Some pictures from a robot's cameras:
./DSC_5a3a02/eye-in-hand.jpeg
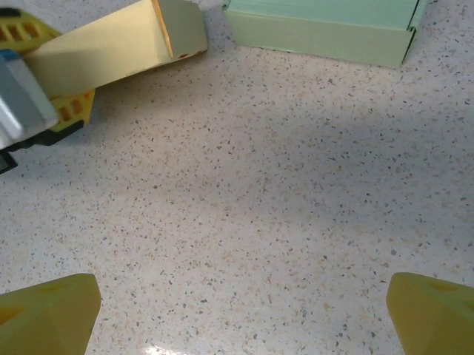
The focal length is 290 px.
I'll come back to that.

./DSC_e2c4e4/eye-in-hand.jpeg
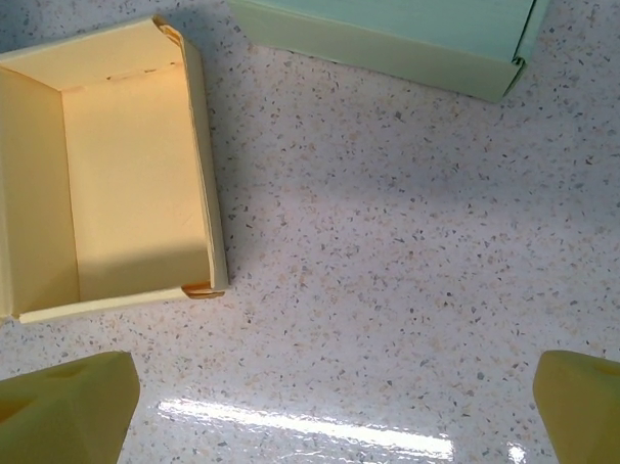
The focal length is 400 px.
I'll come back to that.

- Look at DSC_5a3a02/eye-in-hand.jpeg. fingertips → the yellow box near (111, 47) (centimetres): 19.2
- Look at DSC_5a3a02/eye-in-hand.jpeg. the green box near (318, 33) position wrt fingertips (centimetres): 6.1 right, 7.6 up and 18.4 forward
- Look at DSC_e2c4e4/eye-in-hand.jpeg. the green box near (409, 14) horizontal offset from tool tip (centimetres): 3.4 right
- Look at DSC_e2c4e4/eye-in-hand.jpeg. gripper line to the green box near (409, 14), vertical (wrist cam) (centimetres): 7.7 up
